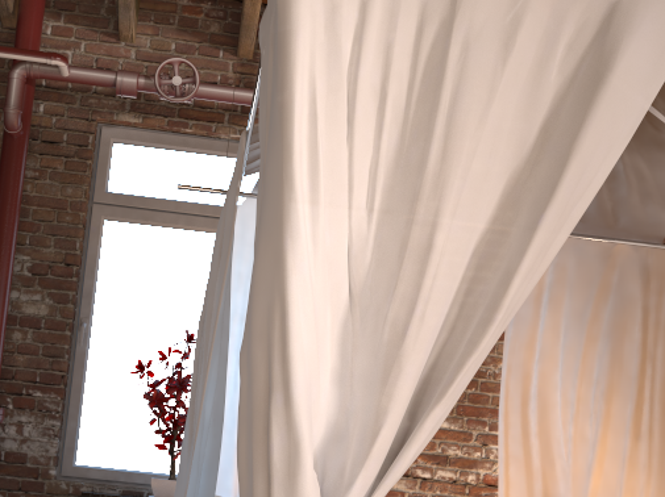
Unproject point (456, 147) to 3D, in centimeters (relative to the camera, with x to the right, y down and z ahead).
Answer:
(24, -19, 235)

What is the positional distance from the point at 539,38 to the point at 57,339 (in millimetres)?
3759

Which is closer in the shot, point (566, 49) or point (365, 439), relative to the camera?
point (365, 439)

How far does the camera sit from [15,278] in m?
5.69

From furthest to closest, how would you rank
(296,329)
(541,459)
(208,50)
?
(208,50) > (541,459) > (296,329)

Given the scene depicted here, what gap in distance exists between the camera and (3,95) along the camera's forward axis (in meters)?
5.85

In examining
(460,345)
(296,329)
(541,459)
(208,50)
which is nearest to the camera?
(296,329)

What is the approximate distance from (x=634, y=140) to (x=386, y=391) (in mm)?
2268

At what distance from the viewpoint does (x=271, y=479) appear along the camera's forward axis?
7.24 feet

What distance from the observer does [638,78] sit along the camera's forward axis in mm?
2456

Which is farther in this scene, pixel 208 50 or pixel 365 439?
pixel 208 50

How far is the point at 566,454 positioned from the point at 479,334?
2.42 meters

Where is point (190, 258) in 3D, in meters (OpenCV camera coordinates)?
(-0.72, 0.05, 5.91)

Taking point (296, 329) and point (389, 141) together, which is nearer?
point (296, 329)

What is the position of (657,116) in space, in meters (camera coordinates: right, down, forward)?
(1.08, -0.43, 4.03)

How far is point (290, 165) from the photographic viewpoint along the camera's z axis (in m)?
2.28

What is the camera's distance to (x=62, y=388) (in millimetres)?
5616

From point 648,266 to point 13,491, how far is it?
3107 millimetres

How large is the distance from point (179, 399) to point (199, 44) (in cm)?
184

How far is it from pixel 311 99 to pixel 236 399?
2.34 metres

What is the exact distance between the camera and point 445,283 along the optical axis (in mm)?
2320

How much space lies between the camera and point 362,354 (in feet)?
7.66

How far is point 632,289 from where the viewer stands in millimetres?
4729
